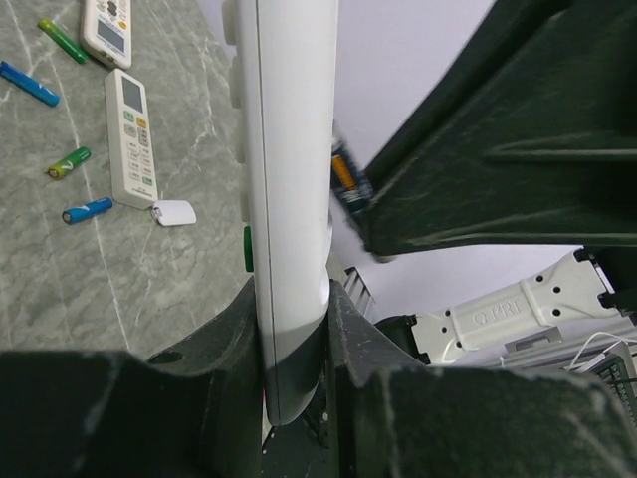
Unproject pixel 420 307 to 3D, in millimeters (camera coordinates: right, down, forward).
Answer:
(211, 134, 795)

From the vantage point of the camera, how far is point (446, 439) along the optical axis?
0.097 ft

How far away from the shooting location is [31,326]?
9.76 inches

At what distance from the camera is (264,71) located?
0.215 ft

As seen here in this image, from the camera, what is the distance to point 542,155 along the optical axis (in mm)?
95

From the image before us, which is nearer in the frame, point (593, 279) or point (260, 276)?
point (260, 276)

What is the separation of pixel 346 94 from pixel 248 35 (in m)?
0.671

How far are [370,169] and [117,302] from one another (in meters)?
0.278

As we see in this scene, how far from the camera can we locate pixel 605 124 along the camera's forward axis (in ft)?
0.309

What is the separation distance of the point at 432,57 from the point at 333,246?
0.382 meters

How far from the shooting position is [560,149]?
0.096 metres

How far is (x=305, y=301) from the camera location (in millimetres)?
95

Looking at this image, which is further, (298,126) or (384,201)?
(384,201)

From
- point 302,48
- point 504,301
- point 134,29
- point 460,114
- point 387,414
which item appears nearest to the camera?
point 387,414

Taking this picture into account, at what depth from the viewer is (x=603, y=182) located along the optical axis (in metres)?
0.101

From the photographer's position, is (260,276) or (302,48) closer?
(302,48)

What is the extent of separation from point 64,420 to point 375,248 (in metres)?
0.081

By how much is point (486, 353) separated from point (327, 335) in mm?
760

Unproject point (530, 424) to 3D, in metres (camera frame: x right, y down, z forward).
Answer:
(0.017, 0.014, 0.030)

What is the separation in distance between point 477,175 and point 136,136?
0.362m

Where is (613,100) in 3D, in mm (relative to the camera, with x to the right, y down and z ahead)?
(70, -34, 91)

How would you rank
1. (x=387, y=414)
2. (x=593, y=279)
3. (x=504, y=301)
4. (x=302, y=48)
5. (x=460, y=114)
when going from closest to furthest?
(x=387, y=414) < (x=302, y=48) < (x=460, y=114) < (x=593, y=279) < (x=504, y=301)

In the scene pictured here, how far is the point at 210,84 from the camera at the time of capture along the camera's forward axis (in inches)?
23.38
